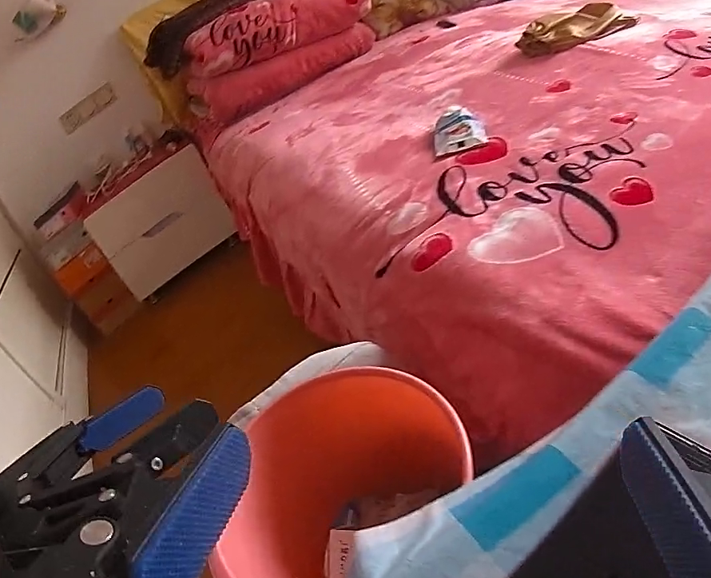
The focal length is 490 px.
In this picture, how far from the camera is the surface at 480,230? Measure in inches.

20.6in

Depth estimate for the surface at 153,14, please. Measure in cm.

166.8cm

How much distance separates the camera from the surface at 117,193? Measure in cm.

160.5cm

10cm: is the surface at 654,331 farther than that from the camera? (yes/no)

Yes

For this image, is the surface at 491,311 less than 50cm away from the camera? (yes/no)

Yes

